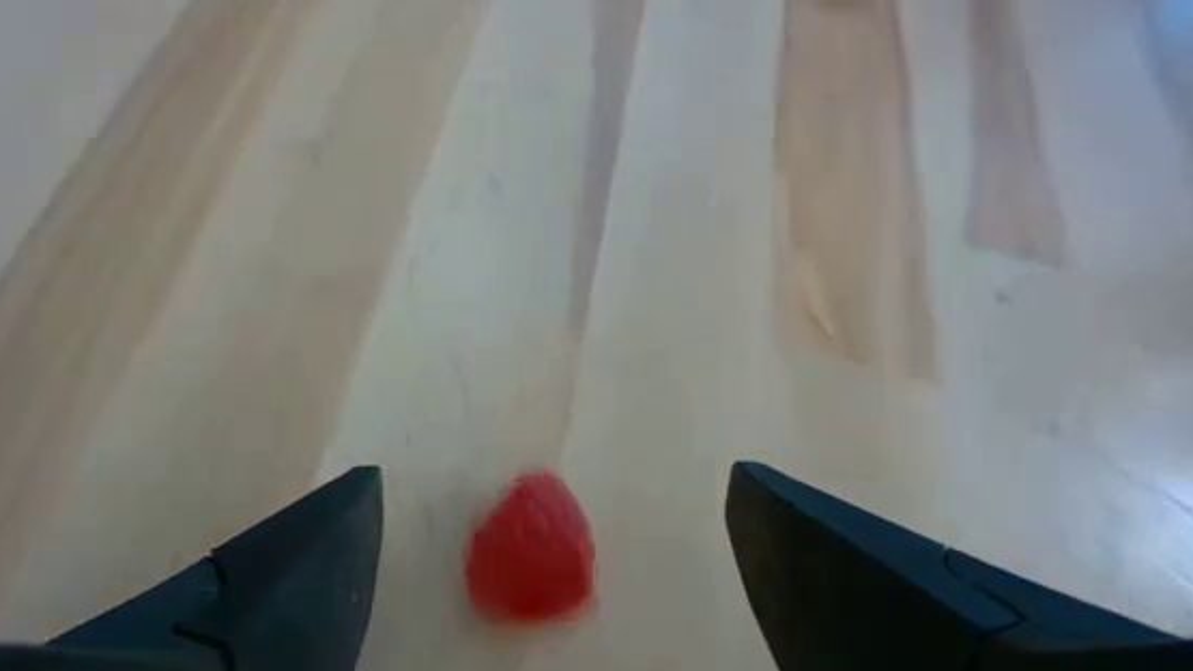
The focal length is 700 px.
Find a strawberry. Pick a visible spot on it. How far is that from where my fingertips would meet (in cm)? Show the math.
Where the fingertips would meet: at (574, 501), depth ≈ 10.9 cm
Strawberry: at (532, 547), depth ≈ 12.5 cm
Ahead = object depth - fingertip depth = 12.5 - 10.9 = 1.6 cm
Right of the fingertips ≈ -0.6 cm
Down from the fingertips ≈ 1.1 cm
Straight-line distance = √(ahead² + right² + down²) = √(1.6² + (-0.6)² + 1.1²) = 2.0 cm
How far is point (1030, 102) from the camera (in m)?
0.224
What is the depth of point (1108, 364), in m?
0.176
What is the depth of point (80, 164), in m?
0.161
